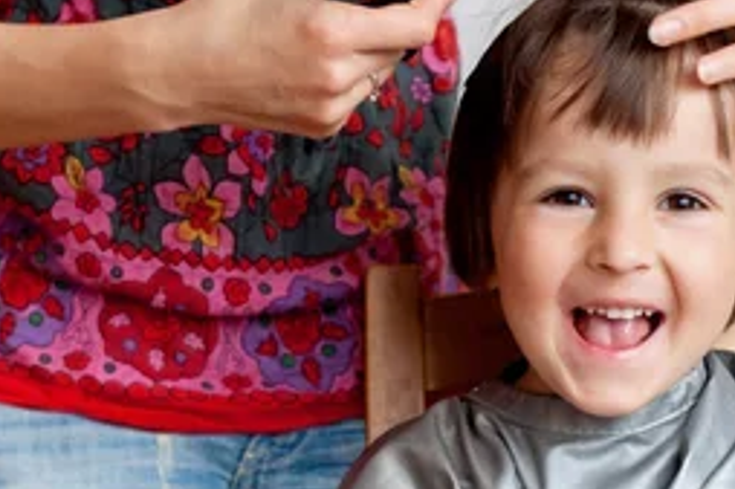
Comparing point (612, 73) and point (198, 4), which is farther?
point (612, 73)

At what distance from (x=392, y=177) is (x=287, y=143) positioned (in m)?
0.08

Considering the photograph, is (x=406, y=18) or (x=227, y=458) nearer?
(x=406, y=18)

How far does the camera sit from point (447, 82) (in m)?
1.43

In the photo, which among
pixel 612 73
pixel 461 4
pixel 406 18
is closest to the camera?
pixel 406 18

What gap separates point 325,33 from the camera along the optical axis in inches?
40.4

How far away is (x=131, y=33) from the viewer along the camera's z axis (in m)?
1.07

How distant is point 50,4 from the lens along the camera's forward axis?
1294 millimetres

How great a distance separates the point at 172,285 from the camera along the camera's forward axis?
1.33 metres

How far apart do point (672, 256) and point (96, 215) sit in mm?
355

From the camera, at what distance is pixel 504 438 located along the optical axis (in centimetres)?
132

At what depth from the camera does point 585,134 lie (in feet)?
4.18

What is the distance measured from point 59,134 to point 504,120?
1.04 feet

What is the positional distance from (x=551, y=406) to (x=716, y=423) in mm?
104

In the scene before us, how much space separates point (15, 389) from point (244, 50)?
14.2 inches

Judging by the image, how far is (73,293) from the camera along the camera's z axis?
134 centimetres

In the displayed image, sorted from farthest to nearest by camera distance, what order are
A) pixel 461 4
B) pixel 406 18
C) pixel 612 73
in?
pixel 461 4 → pixel 612 73 → pixel 406 18

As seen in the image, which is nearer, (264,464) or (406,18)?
(406,18)

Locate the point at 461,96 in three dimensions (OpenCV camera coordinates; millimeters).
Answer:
(63, -98, 1422)

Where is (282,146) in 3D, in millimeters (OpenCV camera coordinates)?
(-54, -62, 1357)

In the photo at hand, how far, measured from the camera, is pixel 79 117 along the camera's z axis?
110cm

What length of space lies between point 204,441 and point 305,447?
0.08 metres

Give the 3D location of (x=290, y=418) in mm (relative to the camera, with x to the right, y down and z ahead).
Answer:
(-50, 113, 1391)
